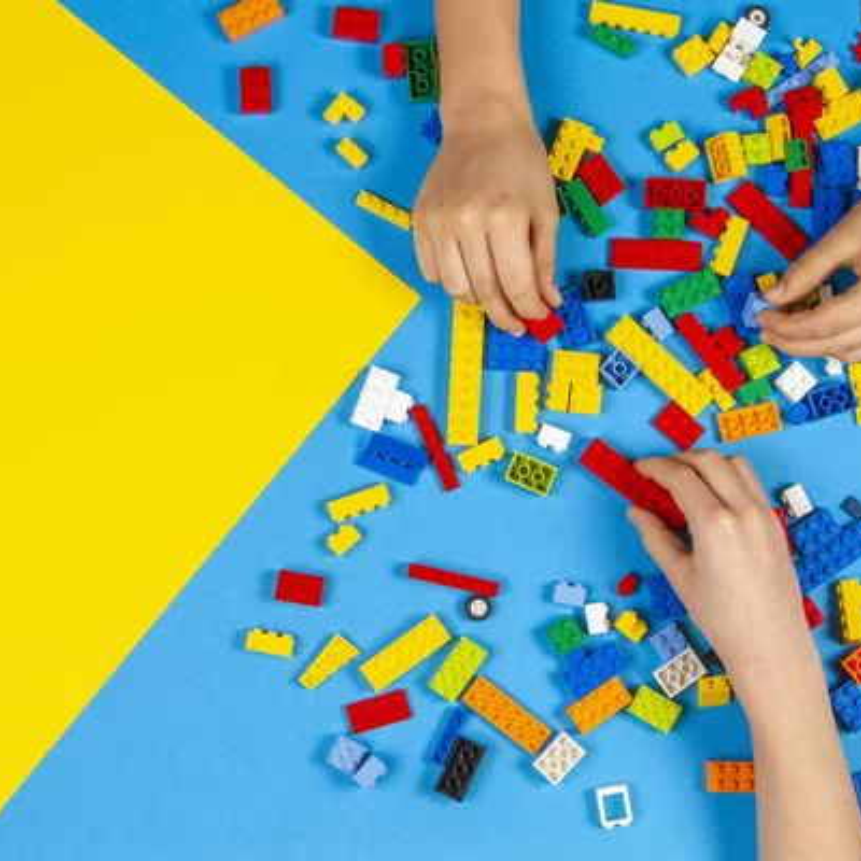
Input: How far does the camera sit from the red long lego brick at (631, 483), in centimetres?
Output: roughly 88.5 cm
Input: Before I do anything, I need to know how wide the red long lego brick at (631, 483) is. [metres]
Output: roughly 0.014 m
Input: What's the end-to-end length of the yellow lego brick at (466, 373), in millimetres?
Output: roughly 64 mm
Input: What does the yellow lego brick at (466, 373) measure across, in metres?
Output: roughly 0.014 m
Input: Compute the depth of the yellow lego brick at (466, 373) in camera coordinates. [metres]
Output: roughly 0.885 m
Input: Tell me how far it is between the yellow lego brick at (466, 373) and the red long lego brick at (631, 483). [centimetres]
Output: roughly 9.2 cm
